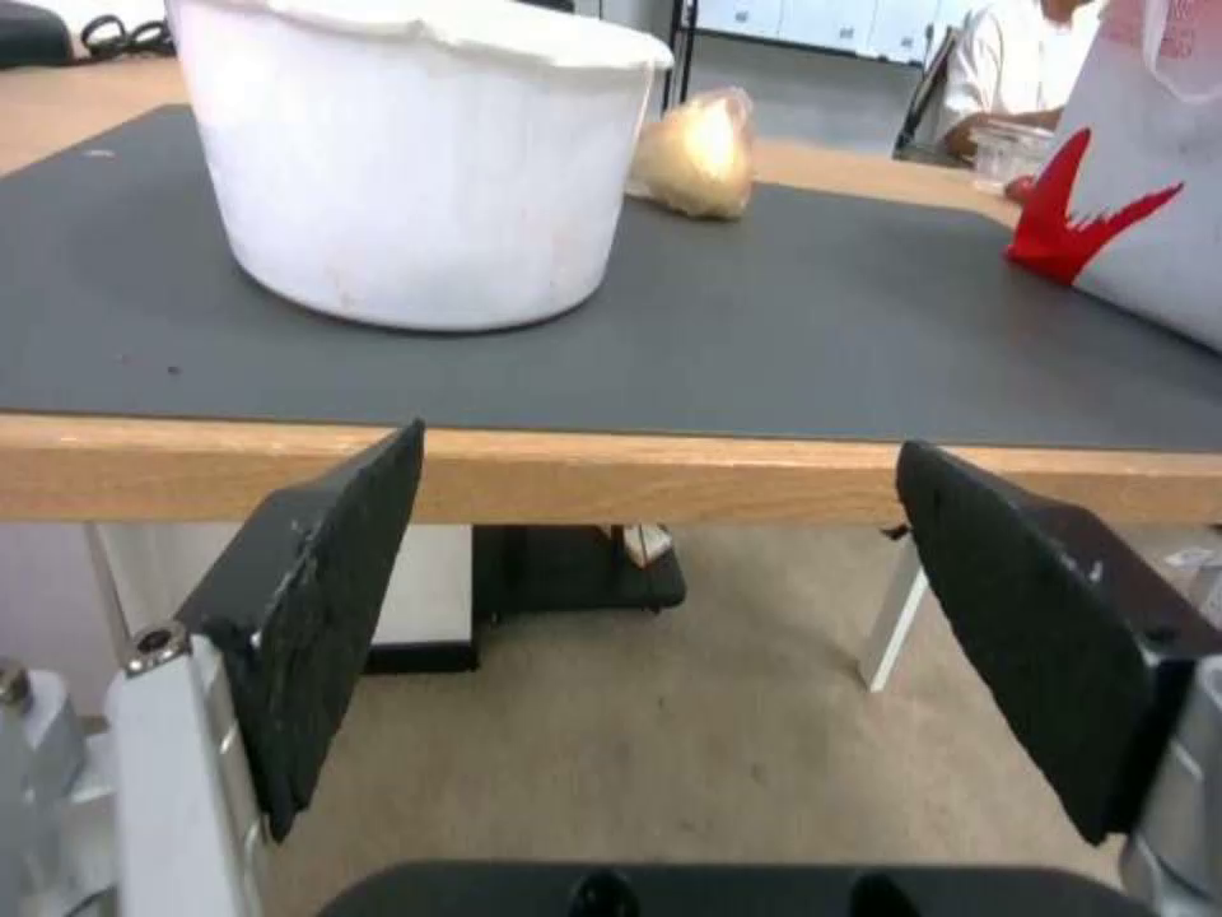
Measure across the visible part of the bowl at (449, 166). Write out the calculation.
True span ≈ 18.8 cm
Opposite edges: (208, 166), (629, 166)
Span in the image = 629 − 208 = 421 px
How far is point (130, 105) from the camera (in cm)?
48.3
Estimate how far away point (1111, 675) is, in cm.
7.9
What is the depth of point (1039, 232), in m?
0.504
